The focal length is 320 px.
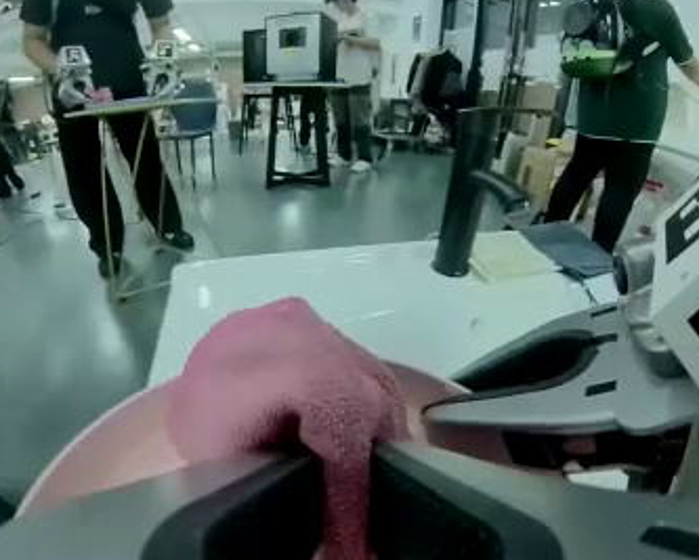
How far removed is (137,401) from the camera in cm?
14.3

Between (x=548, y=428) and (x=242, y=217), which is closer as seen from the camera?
(x=548, y=428)

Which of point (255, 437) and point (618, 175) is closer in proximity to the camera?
point (255, 437)

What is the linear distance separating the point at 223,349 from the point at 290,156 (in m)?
2.877

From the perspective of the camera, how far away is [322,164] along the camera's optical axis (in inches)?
94.29

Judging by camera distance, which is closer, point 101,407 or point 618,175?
point 101,407

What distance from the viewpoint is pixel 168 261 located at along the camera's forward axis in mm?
1303

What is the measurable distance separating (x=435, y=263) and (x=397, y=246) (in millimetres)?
55

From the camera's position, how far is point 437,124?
4196mm

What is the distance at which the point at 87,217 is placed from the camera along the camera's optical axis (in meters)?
1.059

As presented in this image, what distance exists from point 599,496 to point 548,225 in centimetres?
52.5

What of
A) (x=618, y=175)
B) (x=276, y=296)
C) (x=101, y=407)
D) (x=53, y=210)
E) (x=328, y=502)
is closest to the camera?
(x=328, y=502)

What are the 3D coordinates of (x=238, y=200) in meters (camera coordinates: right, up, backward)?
(-0.746, 0.541, -2.046)

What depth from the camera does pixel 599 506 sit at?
0.049 metres

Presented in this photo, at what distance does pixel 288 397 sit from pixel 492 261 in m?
0.341

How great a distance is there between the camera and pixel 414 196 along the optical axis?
2.457 metres

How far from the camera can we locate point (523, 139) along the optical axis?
244.5cm

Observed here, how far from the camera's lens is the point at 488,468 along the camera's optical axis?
7.7 cm

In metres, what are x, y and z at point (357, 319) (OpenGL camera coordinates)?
(0.008, -0.037, -0.295)

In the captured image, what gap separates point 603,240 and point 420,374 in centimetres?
182.7

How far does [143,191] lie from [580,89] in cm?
217.8

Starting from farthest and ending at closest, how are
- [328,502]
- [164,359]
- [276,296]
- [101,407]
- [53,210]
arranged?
[53,210] > [101,407] > [276,296] > [164,359] > [328,502]

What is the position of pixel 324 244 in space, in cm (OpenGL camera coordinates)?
(-13.0, 18.6, -163.8)
